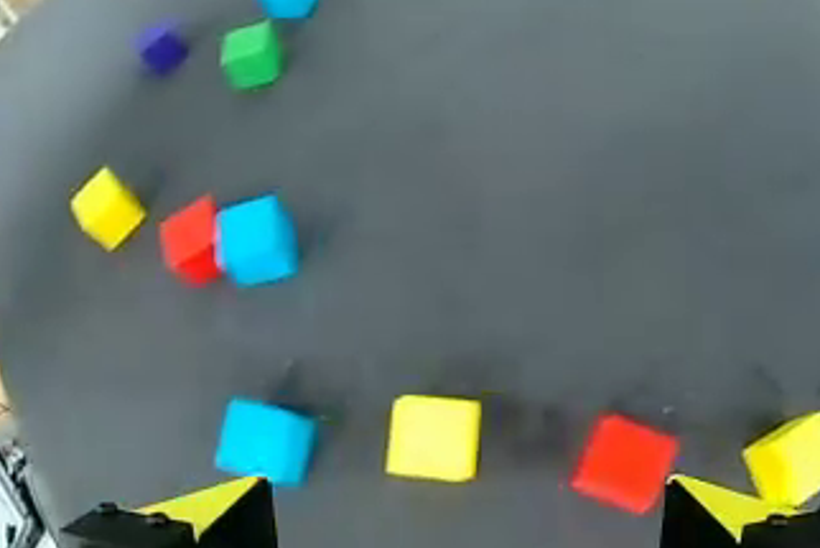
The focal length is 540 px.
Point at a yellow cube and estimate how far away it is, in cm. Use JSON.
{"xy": [434, 429], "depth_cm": 19.9}
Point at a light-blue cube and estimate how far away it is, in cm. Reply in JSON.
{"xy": [253, 230], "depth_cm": 23.5}
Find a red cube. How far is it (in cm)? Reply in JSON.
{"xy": [627, 460], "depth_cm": 19.2}
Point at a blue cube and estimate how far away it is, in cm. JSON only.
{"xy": [263, 439], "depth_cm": 19.8}
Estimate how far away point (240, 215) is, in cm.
23.9
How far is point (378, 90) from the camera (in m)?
0.303
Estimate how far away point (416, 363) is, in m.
0.240
